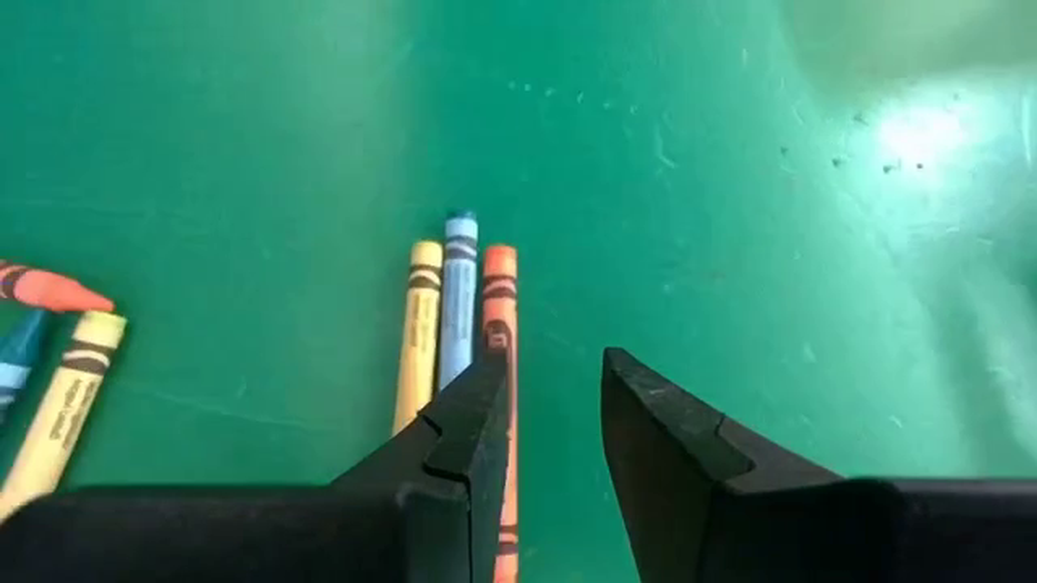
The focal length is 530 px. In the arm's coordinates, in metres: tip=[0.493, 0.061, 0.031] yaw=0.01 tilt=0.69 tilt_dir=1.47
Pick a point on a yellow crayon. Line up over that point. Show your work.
Yellow crayon: at (59, 420)
Going straight down, the gripper lands at: (546, 394)
Gap right in the picture ≈ -0.109 m
Gap up in the picture ≈ -0.009 m
Picture right, in the arm's axes = (cos(yaw), sin(yaw)) = (cos(0.01), sin(0.01)) = (1.000, 0.010)
Picture up, in the arm's axes = (-sin(yaw), cos(yaw)) = (-0.010, 1.000)
Move = gap right · picture right + gap up · picture up = -0.109 · (1.000, 0.010) + (-0.009) · (-0.010, 1.000) = (-0.109, -0.010) m
Goal = tip + move = (0.493, 0.061) + (-0.109, -0.010) = (0.384, 0.051) m
Length of the move = √((-0.109)² + (-0.010)²) = 0.109 m
Already lined up (within 0.02 m)? 0.109 ≥ 0.02, so no
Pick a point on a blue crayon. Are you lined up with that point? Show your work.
Blue crayon: at (462, 227)
Going straight down, the gripper lands at: (546, 394)
Gap right in the picture ≈ -0.023 m
Gap up in the picture ≈ 0.042 m
Picture right, in the arm's axes = (cos(yaw), sin(yaw)) = (cos(0.01), sin(0.01)) = (1.000, 0.010)
Picture up, in the arm's axes = (-sin(yaw), cos(yaw)) = (-0.010, 1.000)
Move = gap right · picture right + gap up · picture up = -0.023 · (1.000, 0.010) + 0.042 · (-0.010, 1.000) = (-0.023, 0.042) m
Goal = tip + move = (0.493, 0.061) + (-0.023, 0.042) = (0.470, 0.103) m
Length of the move = √((-0.023)² + 0.042²) = 0.048 m
Lined up (within 0.02 m)? 0.048 ≥ 0.02, so no
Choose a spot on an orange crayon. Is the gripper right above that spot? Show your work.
Orange crayon: at (44, 290)
Going straight down, the gripper lands at: (546, 394)
Gap right in the picture ≈ -0.119 m
Gap up in the picture ≈ 0.020 m
Picture right, in the arm's axes = (cos(yaw), sin(yaw)) = (cos(0.01), sin(0.01)) = (1.000, 0.010)
Picture up, in the arm's axes = (-sin(yaw), cos(yaw)) = (-0.010, 1.000)
Move = gap right · picture right + gap up · picture up = -0.119 · (1.000, 0.010) + 0.020 · (-0.010, 1.000) = (-0.119, 0.019) m
Goal = tip + move = (0.493, 0.061) + (-0.119, 0.019) = (0.374, 0.080) m
Length of the move = √((-0.119)² + 0.019²) = 0.121 m
Lined up (within 0.02 m)? 0.121 ≥ 0.02, so no
